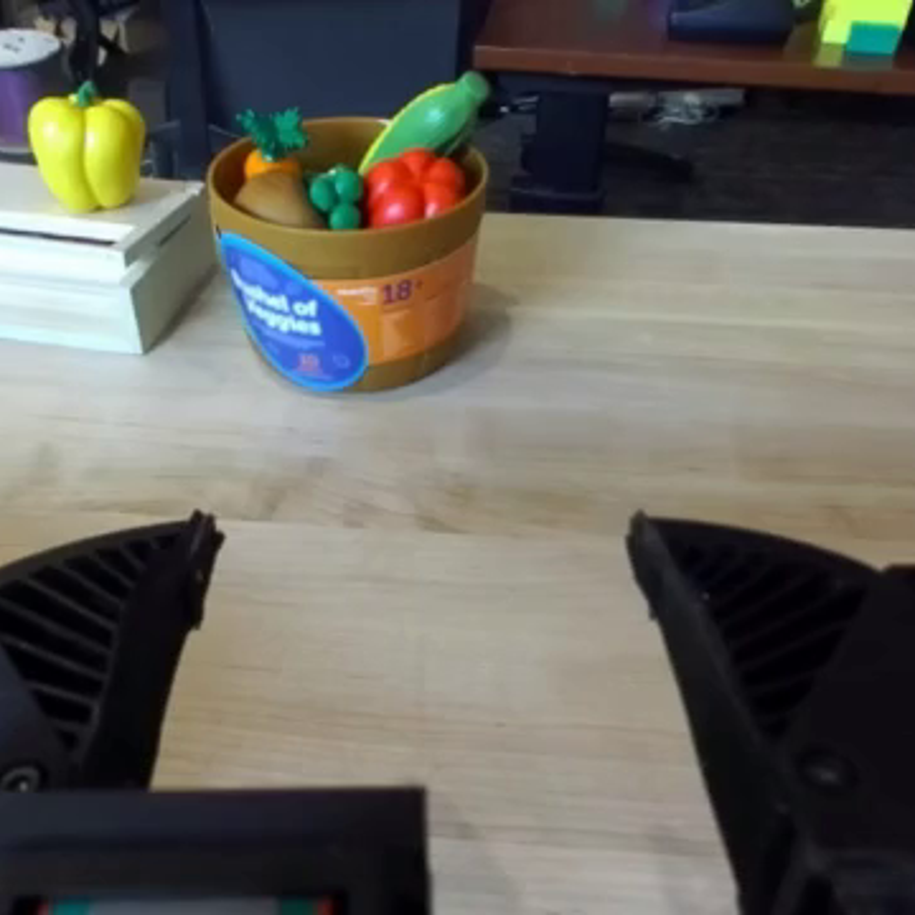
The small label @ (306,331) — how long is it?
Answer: close to 0.089 meters
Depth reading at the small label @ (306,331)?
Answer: Depth: 0.440 meters.
